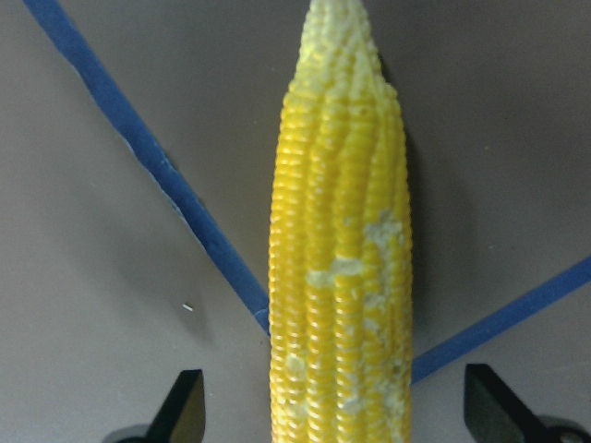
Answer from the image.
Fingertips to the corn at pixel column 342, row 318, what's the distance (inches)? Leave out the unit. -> 1.7
